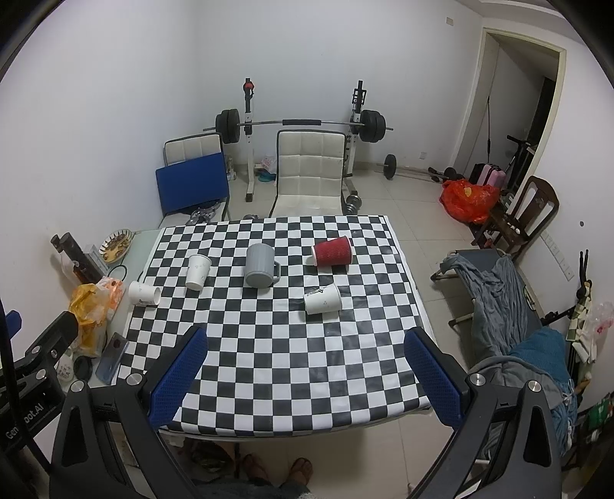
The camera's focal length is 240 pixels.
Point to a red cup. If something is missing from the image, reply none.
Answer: (332,251)
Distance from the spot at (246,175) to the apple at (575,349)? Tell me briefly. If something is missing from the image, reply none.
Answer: none
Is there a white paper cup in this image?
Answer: Yes.
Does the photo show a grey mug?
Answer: Yes.
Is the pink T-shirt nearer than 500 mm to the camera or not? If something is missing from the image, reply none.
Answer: none
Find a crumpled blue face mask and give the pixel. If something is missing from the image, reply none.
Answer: none
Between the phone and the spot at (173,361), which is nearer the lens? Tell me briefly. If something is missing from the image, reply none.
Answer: Closer: the spot at (173,361)
